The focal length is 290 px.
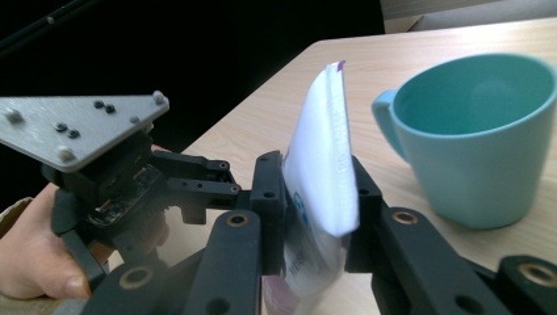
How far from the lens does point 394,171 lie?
0.288 m

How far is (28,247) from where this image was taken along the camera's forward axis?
15.9cm

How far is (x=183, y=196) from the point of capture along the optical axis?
7.23 inches

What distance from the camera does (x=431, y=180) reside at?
197mm

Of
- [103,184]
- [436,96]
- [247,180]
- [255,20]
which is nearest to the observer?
[103,184]

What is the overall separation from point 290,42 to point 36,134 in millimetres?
1130

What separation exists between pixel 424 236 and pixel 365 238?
0.019 meters

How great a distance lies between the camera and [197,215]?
20.0cm

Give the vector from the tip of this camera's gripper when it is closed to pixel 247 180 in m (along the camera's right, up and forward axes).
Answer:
(-0.051, -0.026, 0.288)

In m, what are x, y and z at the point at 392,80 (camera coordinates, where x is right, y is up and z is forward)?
(0.165, 0.111, 0.411)

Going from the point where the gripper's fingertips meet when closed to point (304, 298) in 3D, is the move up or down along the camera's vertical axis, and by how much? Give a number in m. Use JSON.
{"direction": "down", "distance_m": 0.042}

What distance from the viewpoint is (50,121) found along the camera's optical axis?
5.31 inches

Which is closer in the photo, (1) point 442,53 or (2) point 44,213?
(2) point 44,213

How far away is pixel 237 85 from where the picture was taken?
1065 millimetres

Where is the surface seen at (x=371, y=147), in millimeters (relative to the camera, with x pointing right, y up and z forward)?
(108, 11, 330)

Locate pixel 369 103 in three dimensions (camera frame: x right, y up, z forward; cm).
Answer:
(12.8, 7.6, 39.8)

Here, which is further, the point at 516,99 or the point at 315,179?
the point at 516,99

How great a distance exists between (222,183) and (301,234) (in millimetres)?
117

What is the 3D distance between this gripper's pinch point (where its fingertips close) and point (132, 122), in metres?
0.094

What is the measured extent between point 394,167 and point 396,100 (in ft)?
0.350

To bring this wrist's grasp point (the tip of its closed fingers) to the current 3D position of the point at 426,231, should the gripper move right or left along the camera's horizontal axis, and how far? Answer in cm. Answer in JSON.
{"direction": "right", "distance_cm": 2.5}

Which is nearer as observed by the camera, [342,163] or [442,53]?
[342,163]

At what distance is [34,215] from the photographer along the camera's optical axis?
16.6 cm

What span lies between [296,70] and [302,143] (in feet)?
1.854

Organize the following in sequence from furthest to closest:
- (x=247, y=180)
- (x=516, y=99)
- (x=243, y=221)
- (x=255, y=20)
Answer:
(x=255, y=20) → (x=247, y=180) → (x=516, y=99) → (x=243, y=221)

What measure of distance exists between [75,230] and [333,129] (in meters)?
0.148

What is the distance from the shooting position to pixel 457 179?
0.583 ft
